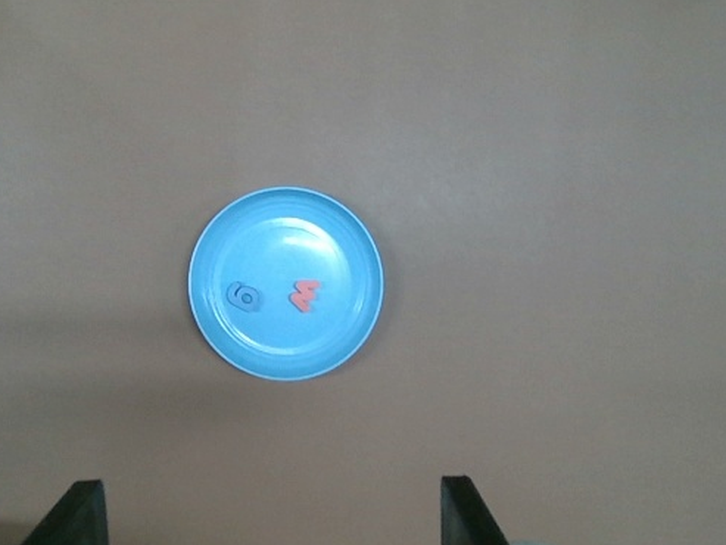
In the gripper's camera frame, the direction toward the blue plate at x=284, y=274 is up.
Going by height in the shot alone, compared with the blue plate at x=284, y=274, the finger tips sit lower.
